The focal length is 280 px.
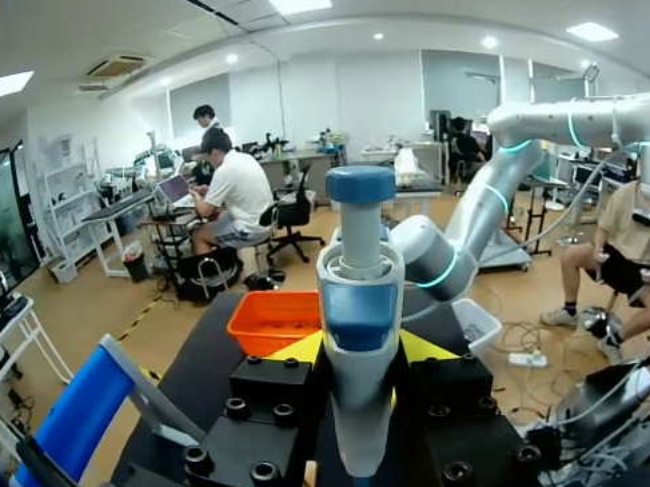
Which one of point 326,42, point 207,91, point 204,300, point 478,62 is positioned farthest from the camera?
point 207,91

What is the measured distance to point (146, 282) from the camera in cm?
254.1

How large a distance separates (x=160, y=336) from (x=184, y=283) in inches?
25.73

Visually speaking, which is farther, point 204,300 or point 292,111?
point 292,111

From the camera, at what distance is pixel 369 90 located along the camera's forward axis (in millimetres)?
4460

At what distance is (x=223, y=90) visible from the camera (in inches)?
192.63

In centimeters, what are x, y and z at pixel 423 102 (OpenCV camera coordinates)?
(174.0, -256.5, 444.6)

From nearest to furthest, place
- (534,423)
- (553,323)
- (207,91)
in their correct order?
(534,423)
(553,323)
(207,91)

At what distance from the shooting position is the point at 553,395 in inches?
36.21

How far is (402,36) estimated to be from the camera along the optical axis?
3334 millimetres

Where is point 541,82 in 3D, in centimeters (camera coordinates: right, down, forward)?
(422.2, -321.6, 371.8)

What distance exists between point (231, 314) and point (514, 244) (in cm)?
240.4

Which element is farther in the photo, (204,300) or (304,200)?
(304,200)

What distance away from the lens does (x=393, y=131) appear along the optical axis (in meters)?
4.72

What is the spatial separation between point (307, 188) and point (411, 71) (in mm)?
2886

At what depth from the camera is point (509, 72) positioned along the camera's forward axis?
12.963ft

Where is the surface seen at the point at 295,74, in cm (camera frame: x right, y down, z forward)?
(-60.7, -301.2, 442.0)

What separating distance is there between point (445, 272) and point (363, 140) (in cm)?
478.9

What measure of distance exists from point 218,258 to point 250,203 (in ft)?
2.44

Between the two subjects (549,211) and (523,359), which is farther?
(549,211)

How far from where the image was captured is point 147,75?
3185mm

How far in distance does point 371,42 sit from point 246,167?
3442mm

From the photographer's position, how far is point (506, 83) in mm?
4066
